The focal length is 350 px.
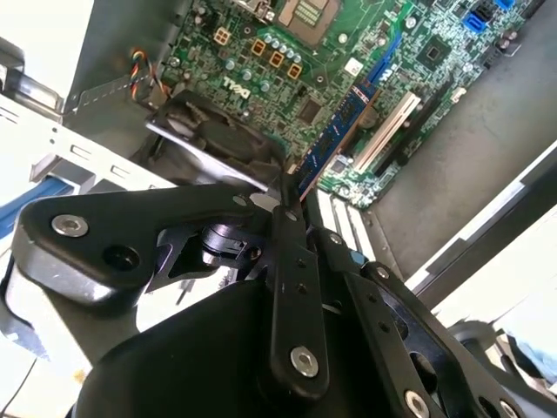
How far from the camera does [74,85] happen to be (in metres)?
0.182

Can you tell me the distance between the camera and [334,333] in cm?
8.2

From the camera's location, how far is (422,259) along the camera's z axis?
26.7 cm

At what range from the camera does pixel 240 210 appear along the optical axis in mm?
113

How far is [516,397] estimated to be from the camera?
42.1 cm

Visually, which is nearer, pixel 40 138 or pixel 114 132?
pixel 40 138

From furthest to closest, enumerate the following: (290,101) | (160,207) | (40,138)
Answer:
(290,101), (40,138), (160,207)

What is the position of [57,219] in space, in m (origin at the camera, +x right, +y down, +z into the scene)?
(-0.045, 0.002, 0.070)

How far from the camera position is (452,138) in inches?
11.97

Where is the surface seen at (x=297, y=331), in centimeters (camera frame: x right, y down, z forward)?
(0.4, 2.5, 6.9)

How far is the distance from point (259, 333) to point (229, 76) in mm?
281

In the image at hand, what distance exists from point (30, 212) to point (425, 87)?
1.058ft

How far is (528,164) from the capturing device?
22.1 centimetres

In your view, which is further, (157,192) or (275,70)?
(275,70)

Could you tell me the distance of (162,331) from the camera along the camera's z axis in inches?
2.51

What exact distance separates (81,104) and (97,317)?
174 millimetres

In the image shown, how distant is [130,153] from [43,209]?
133 millimetres

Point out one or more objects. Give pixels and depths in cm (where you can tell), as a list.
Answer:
- motherboard (287, 52): 29.7 cm
- ram (335, 144)
